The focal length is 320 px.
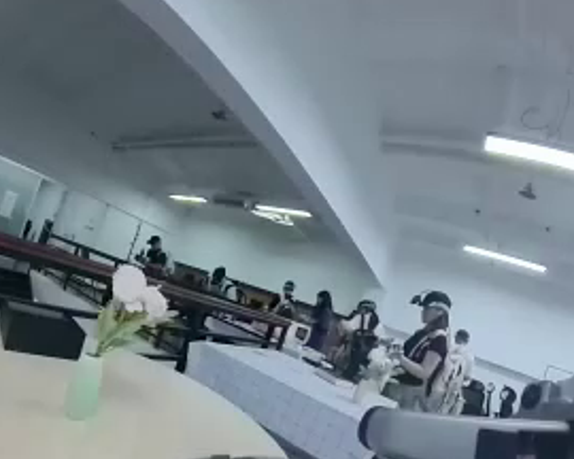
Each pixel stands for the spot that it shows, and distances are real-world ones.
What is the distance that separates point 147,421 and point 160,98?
458.6 centimetres

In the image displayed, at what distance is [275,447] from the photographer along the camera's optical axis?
66.0 cm

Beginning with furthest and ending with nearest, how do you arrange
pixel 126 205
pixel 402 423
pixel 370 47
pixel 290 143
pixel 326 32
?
pixel 126 205 > pixel 370 47 > pixel 326 32 > pixel 290 143 > pixel 402 423

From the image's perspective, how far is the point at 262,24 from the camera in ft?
6.29

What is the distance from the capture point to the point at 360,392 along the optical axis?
1521mm

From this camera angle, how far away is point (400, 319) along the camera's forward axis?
5495mm

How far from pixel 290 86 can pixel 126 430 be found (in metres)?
2.27

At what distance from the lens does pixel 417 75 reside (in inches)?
121.46

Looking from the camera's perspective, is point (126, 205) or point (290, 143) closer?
point (290, 143)

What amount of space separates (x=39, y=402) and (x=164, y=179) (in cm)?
635.6

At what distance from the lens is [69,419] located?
0.41 meters

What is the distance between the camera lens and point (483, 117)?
3259 millimetres

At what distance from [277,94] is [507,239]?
4.87m

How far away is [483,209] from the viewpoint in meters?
4.73

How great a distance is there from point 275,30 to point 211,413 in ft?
7.26

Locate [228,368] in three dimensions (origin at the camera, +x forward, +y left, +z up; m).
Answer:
(1.480, 0.285, -0.693)

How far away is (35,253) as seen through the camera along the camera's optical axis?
0.97 m

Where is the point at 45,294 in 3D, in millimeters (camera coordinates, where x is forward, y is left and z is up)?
(3992, 3658, -836)

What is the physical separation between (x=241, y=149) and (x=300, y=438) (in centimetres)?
457.4

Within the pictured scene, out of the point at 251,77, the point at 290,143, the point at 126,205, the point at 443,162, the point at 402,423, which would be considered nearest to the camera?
the point at 402,423

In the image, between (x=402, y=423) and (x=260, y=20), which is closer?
(x=402, y=423)

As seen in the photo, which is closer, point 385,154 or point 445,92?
point 445,92

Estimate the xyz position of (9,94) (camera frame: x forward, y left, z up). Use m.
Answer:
(3.959, 4.172, 2.407)
